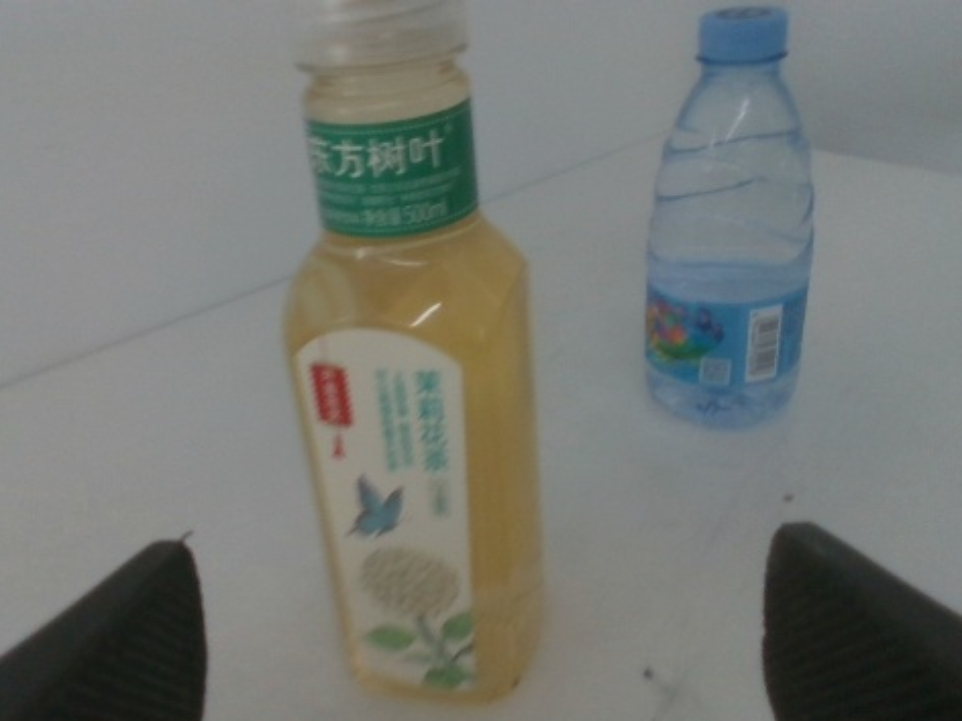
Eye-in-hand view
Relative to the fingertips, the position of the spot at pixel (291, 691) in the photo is lower.
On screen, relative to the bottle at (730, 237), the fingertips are lower.
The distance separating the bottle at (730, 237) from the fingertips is 244 millimetres.
